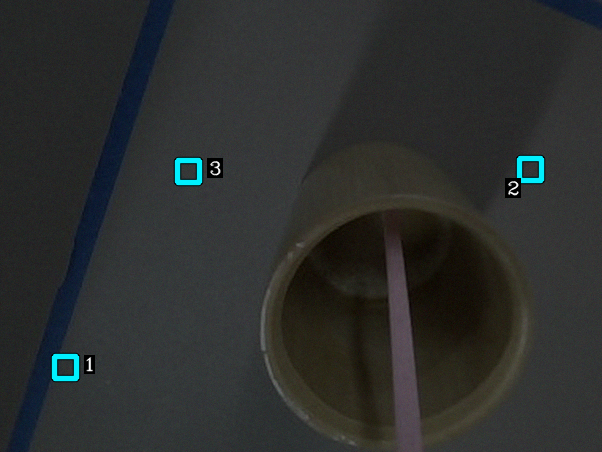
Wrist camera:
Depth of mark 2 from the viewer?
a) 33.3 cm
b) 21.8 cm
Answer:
a)
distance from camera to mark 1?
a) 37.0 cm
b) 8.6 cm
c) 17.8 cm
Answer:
a)
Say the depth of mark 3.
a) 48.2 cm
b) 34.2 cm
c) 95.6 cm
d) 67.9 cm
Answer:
b)
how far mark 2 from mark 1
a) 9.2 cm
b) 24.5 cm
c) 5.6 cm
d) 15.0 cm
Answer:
b)
